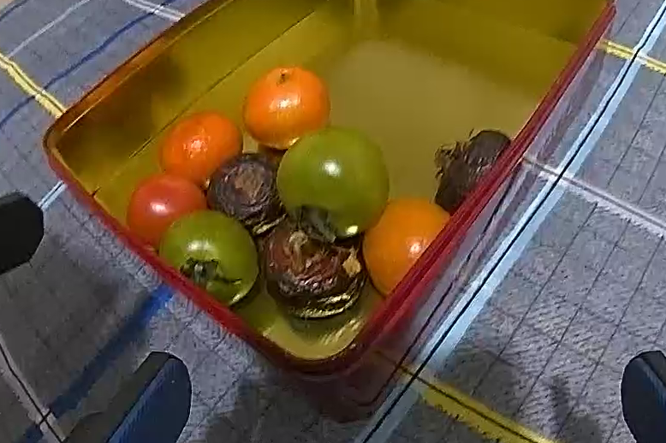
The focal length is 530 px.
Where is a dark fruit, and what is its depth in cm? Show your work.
Pixel: (460, 162)
Edges: (434, 196), (487, 130)
Apparent span = sqrt((487 - 434)^2 + (196 - 130)^2) = 85 px
Real span ≈ 3.1 cm
Depth = focal length * real span / apparent span = 530 * 3.1 / 85 = 19.3 cm
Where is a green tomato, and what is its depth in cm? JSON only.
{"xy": [207, 247], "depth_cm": 17.0}
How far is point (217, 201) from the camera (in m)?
0.197
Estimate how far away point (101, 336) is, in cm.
18.5
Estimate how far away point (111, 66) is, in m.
0.301
